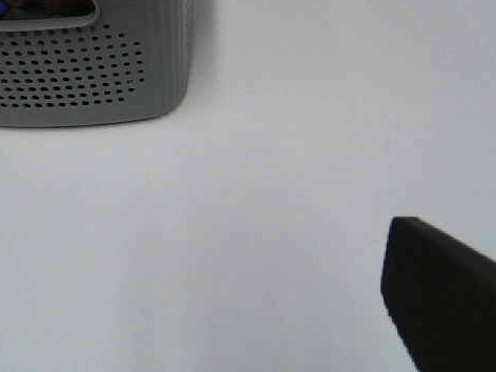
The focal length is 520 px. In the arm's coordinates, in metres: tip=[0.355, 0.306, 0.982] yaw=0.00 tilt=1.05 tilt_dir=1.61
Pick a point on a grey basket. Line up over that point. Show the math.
Grey basket: at (54, 78)
Where the gripper would land: below the image
Error right in the image ≈ -0.110 m
Error up in the image ≈ 0.249 m
Image right, in the arm's axes = (cos(yaw), sin(yaw)) = (cos(0.00), sin(0.00)) = (1.000, 0.000)
Image up, in the arm's axes = (-sin(yaw), cos(yaw)) = (0.000, 1.000)
Move = error right * image right + error up * image up = -0.110 * (1.000, 0.000) + 0.249 * (0.000, 1.000) = (-0.110, 0.249) m
New position = tip + move = (0.355, 0.306) + (-0.110, 0.249) = (0.245, 0.555) m
Distance to move = sqrt((-0.110)^2 + 0.249^2) = 0.272 m
Lined up to begin with (within 0.02 m)? 0.272 >= 0.02, so no
